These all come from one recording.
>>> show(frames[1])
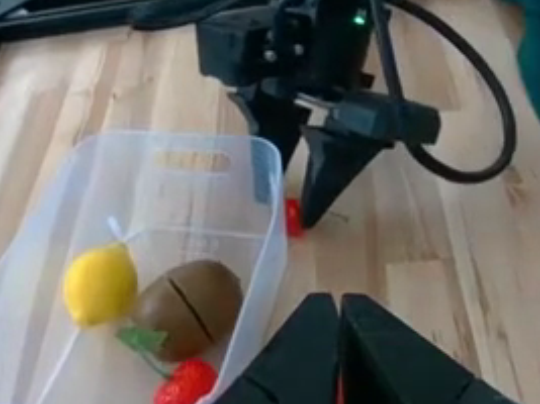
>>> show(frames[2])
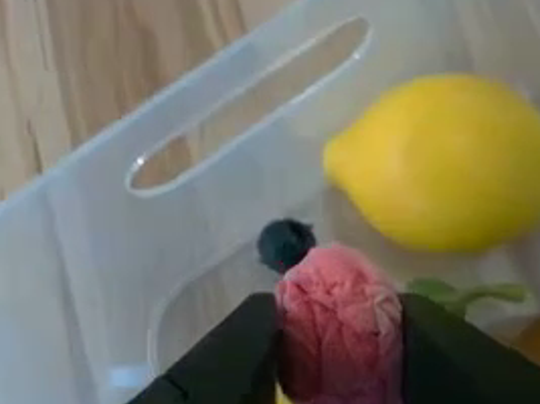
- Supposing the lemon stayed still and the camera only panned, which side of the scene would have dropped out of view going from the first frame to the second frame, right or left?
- Right.
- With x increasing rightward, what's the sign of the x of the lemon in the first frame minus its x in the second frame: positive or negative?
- Negative.
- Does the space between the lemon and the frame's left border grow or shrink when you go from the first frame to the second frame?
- Grow.
